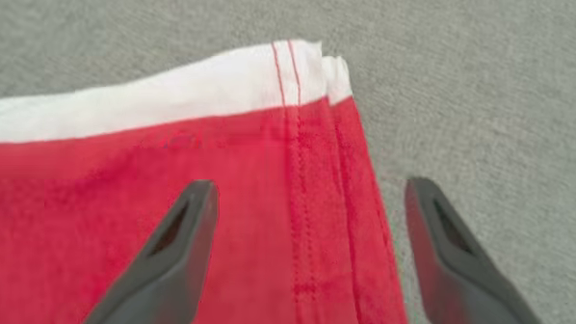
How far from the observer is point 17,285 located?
0.157 meters

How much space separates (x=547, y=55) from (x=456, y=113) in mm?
55

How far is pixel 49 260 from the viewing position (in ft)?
0.522

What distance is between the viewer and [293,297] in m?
0.158

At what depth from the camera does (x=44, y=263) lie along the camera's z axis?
0.522 ft

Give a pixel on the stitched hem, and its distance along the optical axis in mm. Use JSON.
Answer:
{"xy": [305, 127], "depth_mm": 178}

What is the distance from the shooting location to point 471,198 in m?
0.173

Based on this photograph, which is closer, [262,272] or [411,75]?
[262,272]

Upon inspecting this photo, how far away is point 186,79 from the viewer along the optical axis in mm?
178

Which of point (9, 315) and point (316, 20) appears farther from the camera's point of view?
point (316, 20)

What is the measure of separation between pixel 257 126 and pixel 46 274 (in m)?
0.087

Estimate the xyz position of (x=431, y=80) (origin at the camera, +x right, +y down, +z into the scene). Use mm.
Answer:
(57, -32, 189)

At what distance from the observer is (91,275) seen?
6.17 inches

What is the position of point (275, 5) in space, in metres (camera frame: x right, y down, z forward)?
(-0.005, -0.064, 0.194)

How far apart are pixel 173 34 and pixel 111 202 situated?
6.8 centimetres

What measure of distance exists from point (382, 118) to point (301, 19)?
0.173ft

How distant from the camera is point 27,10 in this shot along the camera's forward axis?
0.595 feet
